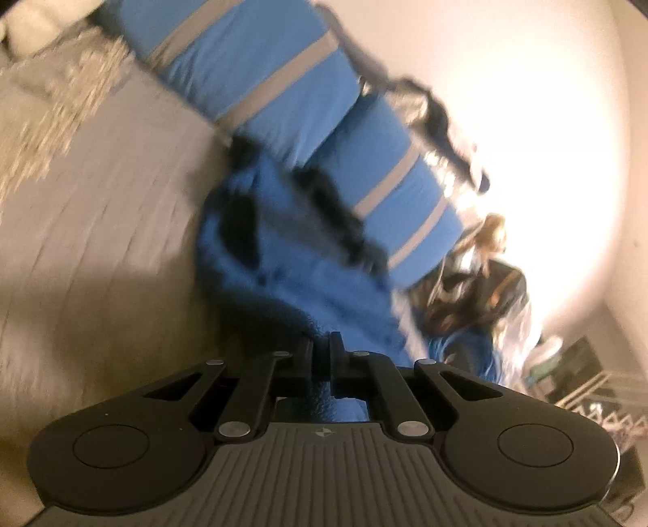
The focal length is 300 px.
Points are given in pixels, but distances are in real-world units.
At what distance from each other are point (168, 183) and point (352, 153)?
0.447m

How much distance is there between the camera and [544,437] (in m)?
0.047

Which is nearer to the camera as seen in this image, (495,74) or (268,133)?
(268,133)

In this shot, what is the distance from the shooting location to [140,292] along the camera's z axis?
218 millimetres

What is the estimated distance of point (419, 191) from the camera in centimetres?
77.7

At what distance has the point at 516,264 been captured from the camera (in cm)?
135.1

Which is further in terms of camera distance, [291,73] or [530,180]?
[530,180]

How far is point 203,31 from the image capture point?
357 millimetres

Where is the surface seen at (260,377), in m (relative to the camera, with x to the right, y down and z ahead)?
(-0.018, 0.031, 0.083)

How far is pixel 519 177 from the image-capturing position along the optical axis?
112.2cm

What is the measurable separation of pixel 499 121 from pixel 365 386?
4.170ft

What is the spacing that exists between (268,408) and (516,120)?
1365 mm

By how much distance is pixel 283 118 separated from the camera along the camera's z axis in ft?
1.757

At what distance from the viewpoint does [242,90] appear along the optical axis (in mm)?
466

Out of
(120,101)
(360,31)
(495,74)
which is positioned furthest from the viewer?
(495,74)

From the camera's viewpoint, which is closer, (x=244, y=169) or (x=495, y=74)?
(x=244, y=169)

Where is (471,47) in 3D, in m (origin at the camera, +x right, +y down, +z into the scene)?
(0.518, -0.778, 0.740)

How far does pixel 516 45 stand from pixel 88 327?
4.540ft

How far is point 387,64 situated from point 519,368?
1.252m

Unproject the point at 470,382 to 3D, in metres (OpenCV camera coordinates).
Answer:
(0.044, 0.033, 0.078)

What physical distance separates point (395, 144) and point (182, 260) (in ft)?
1.953

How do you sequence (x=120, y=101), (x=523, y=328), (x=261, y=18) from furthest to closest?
1. (x=523, y=328)
2. (x=261, y=18)
3. (x=120, y=101)

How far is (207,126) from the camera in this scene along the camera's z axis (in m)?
0.491
